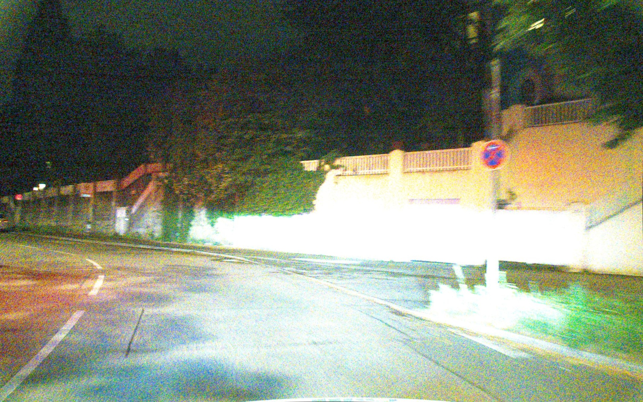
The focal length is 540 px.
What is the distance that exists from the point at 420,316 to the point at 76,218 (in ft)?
121

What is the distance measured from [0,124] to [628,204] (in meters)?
67.8

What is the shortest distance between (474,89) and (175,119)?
15.3 meters

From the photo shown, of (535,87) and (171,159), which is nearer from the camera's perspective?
(535,87)

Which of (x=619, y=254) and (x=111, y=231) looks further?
(x=111, y=231)

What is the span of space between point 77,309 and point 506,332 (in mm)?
6113

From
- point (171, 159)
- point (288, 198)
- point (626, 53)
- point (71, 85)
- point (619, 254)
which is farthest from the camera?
point (71, 85)

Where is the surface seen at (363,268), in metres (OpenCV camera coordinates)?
(1.14, 2.07, 16.52)

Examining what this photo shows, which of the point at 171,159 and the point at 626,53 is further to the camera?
the point at 171,159

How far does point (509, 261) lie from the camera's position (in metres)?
16.6

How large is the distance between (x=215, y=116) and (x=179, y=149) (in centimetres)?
430

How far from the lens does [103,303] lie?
8.74 meters

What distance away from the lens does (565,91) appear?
6778mm

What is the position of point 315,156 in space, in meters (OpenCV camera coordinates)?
(-0.49, -1.78, 24.32)

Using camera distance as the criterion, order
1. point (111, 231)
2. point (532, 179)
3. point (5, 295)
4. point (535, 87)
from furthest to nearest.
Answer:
point (111, 231), point (535, 87), point (532, 179), point (5, 295)

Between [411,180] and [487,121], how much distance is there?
149 inches

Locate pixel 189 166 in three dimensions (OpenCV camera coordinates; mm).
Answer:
(-6678, -1444, 26211)

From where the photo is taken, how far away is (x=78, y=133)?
39991 millimetres

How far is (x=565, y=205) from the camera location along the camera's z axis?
1743 centimetres

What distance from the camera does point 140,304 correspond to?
8.81m

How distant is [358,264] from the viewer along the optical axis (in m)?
18.7

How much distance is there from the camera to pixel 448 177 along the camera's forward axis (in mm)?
18007

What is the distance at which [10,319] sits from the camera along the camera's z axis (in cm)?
732
